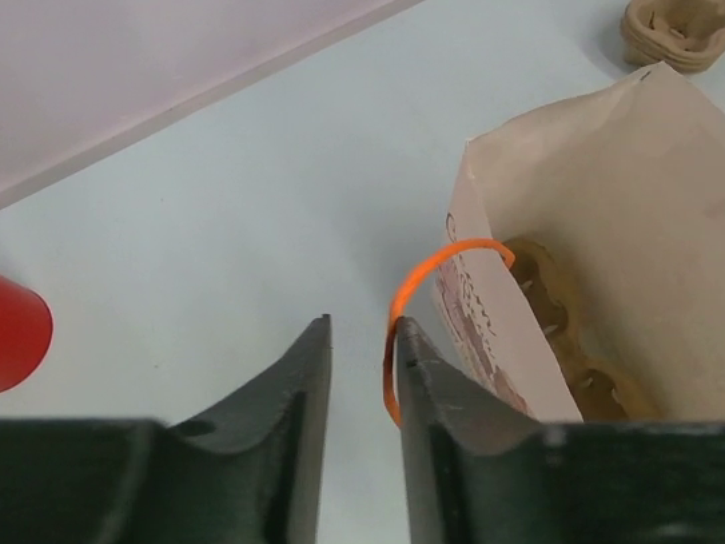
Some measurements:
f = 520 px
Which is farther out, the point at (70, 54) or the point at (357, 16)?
the point at (357, 16)
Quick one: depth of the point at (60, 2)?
0.445 m
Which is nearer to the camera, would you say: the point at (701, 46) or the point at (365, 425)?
the point at (365, 425)
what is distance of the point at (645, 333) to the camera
0.373 m
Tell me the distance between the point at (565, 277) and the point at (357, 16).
0.416 m
